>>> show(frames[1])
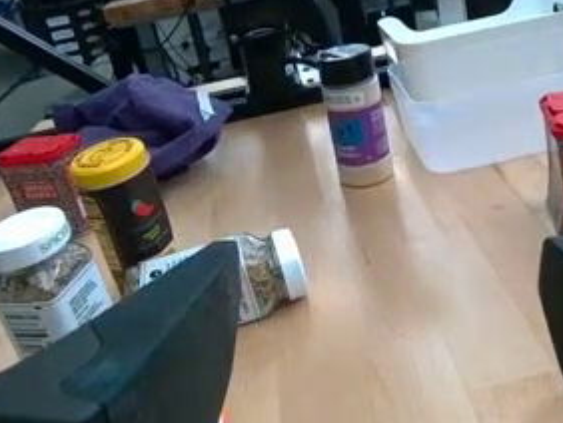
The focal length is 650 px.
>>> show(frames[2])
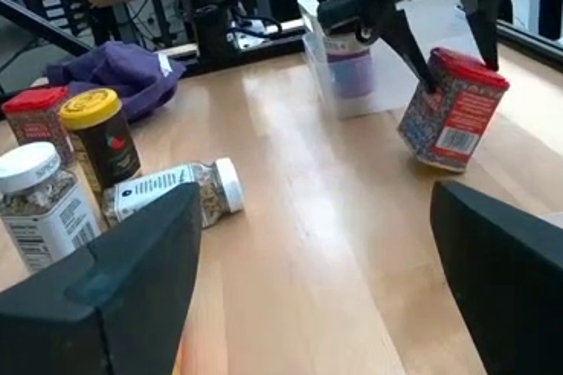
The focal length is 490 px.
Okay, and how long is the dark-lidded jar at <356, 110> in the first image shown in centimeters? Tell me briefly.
close to 11.9 cm
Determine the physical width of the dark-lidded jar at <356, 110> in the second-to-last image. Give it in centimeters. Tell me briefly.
4.8 cm
